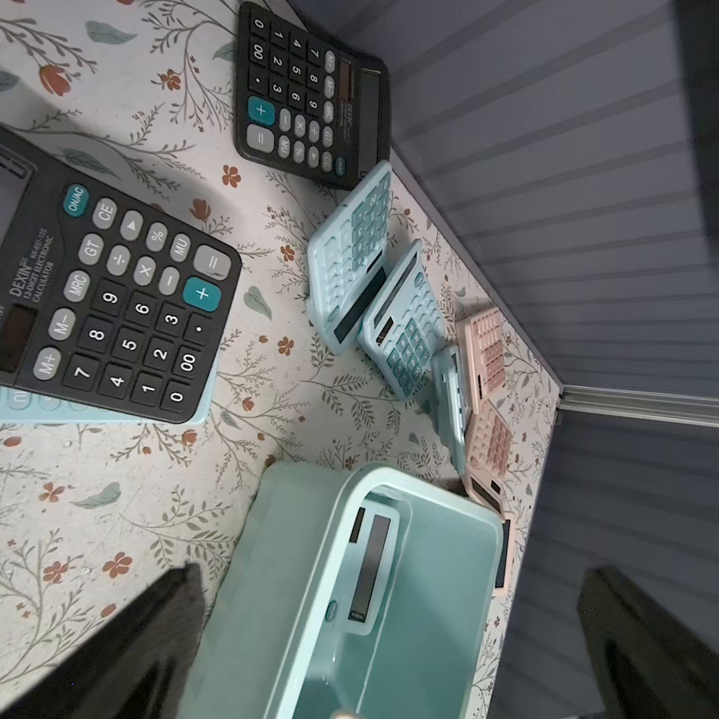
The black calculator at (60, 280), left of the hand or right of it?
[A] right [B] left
[B] left
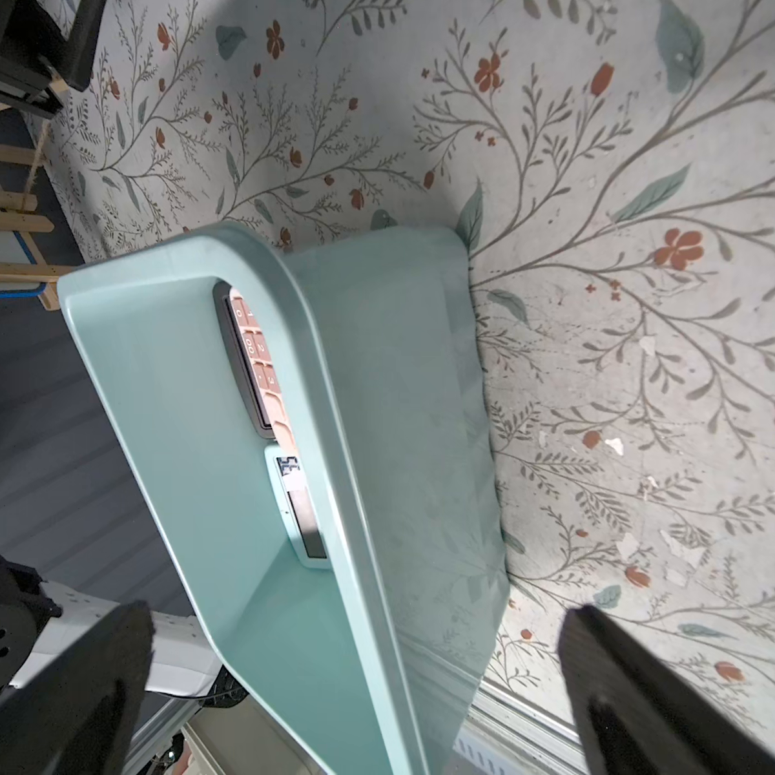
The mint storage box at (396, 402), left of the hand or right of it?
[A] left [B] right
[B] right
